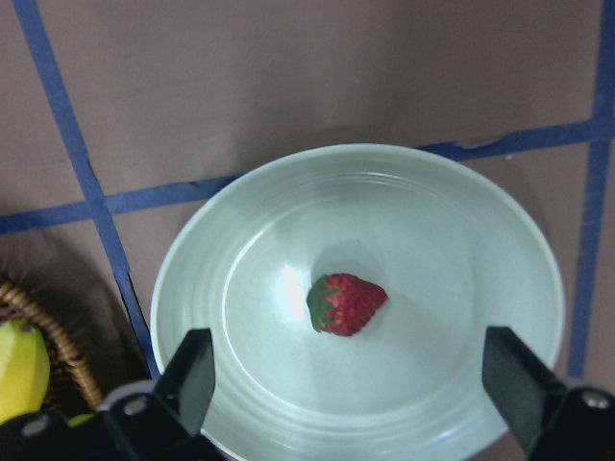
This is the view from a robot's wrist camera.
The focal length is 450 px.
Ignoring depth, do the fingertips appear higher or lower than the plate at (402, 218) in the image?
lower
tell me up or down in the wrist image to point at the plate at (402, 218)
up
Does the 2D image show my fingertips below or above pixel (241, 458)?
above
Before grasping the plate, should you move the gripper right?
yes
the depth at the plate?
0.205 m
